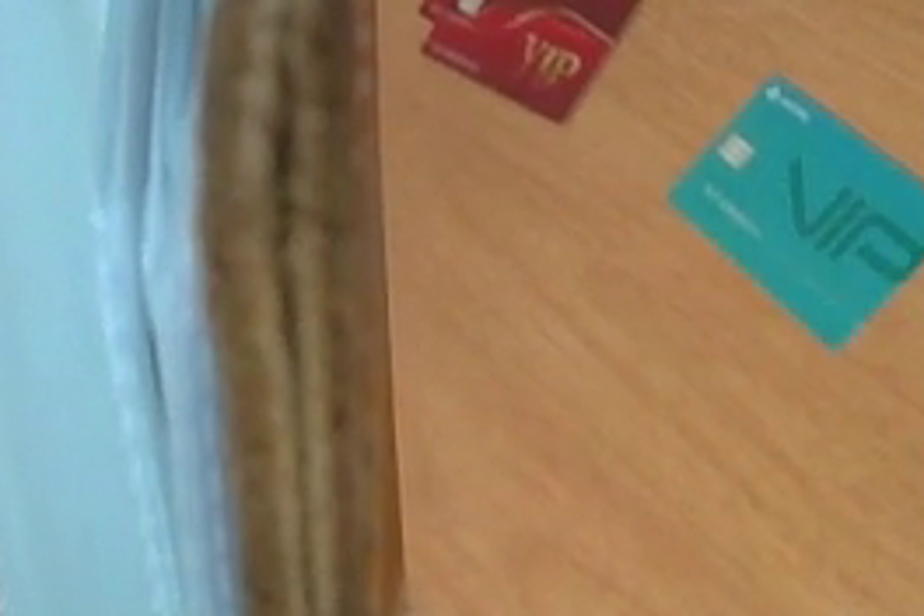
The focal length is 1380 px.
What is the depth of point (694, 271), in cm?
44.9
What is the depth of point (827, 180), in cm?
42.7
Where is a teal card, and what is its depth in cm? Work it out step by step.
Location: (820, 218)
Edge pixels: (753, 279), (870, 144)
Size in pixels = √((870 - 753)² + (279 - 144)²) = 179 px
True size ≈ 5.3 cm
Depth = focal length · true size / size in pixels = 1380 · 5.3 / 179 = 40.9 cm
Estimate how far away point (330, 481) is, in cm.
6.4
